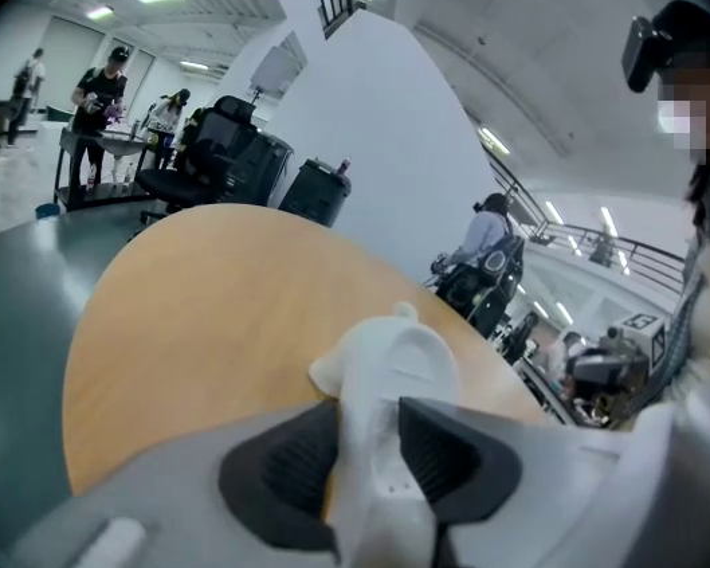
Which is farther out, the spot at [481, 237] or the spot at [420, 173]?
spot at [420, 173]
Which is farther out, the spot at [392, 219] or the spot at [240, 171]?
spot at [392, 219]
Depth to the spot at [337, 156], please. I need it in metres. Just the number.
2.57
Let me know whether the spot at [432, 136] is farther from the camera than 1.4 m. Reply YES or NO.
YES
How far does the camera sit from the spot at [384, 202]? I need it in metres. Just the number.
2.84
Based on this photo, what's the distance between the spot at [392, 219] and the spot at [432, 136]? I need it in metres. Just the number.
1.44
